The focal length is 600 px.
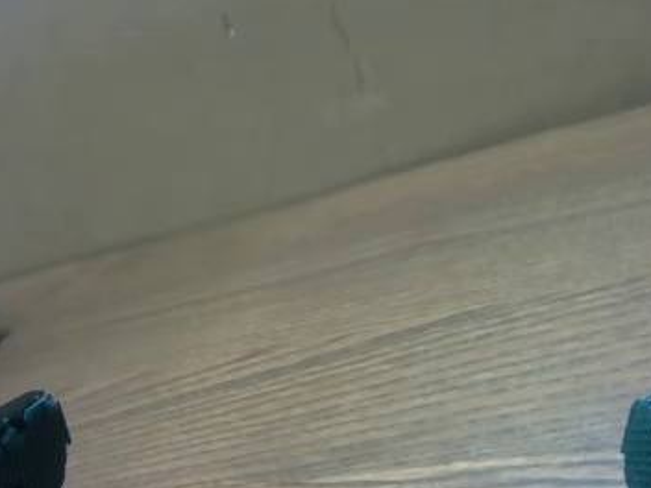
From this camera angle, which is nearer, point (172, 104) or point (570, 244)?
point (570, 244)

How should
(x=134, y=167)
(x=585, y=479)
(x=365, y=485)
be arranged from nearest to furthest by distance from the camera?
1. (x=585, y=479)
2. (x=365, y=485)
3. (x=134, y=167)

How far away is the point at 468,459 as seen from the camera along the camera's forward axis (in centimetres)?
30.7

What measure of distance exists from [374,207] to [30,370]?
358 mm

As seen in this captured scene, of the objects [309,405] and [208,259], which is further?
[208,259]

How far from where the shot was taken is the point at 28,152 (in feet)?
2.280

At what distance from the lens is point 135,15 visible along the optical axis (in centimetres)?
57.4

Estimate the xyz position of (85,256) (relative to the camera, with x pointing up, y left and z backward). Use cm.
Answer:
(-1.4, 30.8, -78.4)

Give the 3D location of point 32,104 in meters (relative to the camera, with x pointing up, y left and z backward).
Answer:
(0.153, 0.320, -0.655)

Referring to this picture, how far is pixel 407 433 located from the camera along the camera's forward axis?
1.105 feet

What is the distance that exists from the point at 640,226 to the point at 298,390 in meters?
0.259

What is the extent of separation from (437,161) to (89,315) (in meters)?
0.394

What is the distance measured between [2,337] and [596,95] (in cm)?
66.9

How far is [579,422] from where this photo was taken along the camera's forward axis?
0.981 feet

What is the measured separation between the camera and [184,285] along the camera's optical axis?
0.606 metres

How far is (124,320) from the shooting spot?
589mm

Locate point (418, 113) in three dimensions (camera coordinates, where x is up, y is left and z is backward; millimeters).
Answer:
(133, -95, -599)

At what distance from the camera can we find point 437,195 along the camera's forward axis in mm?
560

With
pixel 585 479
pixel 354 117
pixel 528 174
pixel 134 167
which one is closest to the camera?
pixel 585 479

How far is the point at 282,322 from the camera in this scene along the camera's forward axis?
479 mm

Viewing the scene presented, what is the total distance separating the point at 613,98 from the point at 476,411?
0.382m

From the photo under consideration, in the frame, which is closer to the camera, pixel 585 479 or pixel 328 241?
pixel 585 479

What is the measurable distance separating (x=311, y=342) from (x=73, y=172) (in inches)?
16.38
